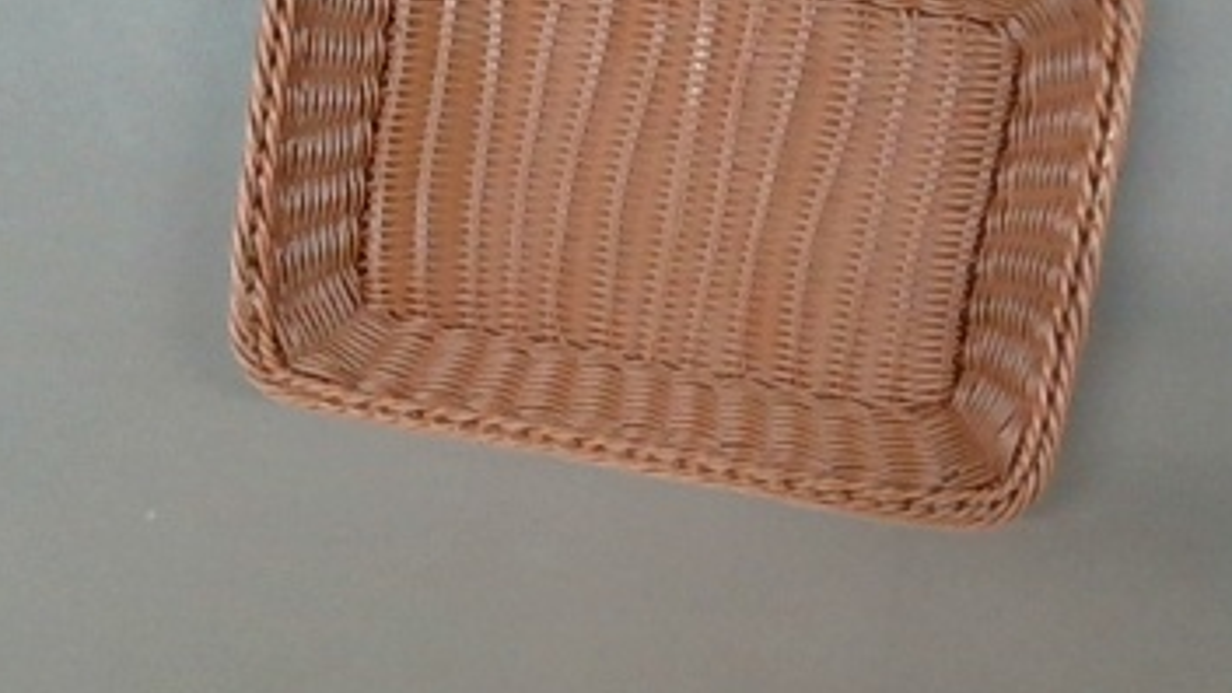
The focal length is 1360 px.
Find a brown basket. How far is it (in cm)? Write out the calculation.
Pixel: (677, 166)
Edges: (257, 87), (1100, 244)
Apparent size = √((1100 − 257)² + (244 − 87)²) = 857 px
True size ≈ 34.3 cm
Depth = focal length × true size / apparent size = 1360 × 34.3 / 857 = 54.4 cm
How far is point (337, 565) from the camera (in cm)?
63.6
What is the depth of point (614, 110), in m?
0.599
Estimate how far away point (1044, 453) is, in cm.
55.2
